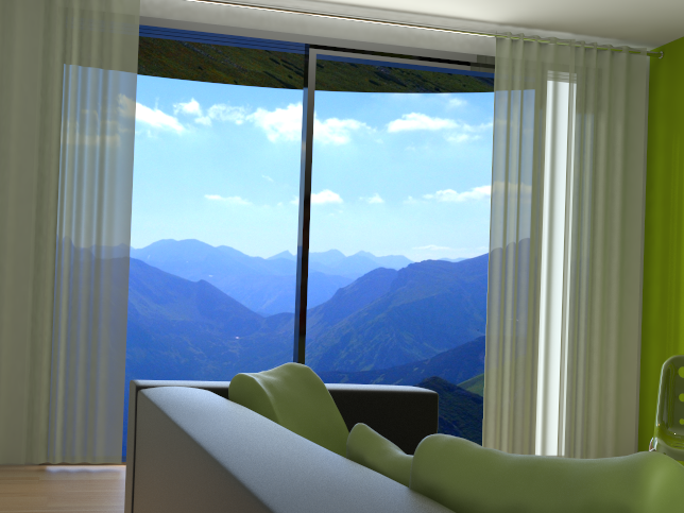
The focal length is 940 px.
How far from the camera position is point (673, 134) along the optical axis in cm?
593

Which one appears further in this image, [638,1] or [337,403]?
[638,1]

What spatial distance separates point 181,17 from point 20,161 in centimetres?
122

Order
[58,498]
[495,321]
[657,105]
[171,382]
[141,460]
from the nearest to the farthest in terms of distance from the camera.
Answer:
[141,460] → [171,382] → [58,498] → [495,321] → [657,105]

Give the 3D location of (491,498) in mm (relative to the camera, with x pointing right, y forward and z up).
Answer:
(190, 1200, -309)

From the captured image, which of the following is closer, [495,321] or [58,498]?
[58,498]

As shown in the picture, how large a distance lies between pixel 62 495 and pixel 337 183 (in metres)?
8.05

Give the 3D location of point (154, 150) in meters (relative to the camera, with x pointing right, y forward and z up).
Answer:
(-2.27, 11.37, 1.29)

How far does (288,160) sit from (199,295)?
2023 millimetres

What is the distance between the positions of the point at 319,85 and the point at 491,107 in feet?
7.04

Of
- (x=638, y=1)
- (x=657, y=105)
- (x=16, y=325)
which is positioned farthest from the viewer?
(x=657, y=105)

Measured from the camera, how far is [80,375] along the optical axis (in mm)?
4902

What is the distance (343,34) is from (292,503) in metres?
4.69

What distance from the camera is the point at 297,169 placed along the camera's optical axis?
11835 mm

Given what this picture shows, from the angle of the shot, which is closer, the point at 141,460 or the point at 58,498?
the point at 141,460

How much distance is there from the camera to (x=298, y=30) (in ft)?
18.1

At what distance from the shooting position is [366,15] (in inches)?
222

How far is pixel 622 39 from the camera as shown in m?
6.00

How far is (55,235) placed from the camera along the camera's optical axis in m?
4.93

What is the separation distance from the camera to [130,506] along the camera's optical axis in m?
2.86

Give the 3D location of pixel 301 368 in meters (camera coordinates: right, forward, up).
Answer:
(-0.13, 2.94, -0.35)

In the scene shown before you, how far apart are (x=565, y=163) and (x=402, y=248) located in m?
6.02

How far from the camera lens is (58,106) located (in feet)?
16.3
